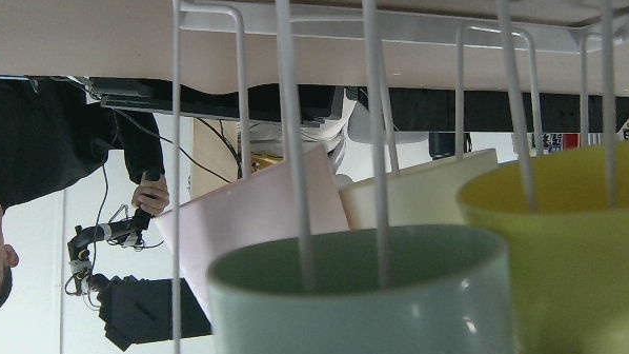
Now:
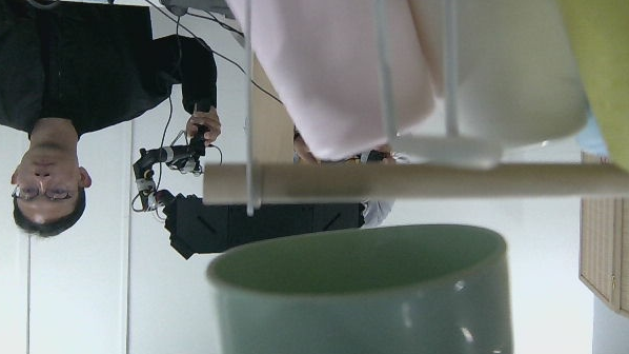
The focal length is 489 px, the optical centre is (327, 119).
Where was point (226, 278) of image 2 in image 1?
on the gripper
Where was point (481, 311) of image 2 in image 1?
on the gripper
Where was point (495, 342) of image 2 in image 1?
on the gripper
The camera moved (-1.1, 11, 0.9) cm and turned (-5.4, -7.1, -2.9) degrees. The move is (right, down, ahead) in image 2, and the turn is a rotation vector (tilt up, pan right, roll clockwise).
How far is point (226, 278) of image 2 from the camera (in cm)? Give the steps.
In image 1: it moves with the camera, so can't triangulate
Depth by eye: about 14.6 cm
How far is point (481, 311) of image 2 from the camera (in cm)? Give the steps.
In image 1: it moves with the camera, so can't triangulate
Depth by eye: about 11.8 cm
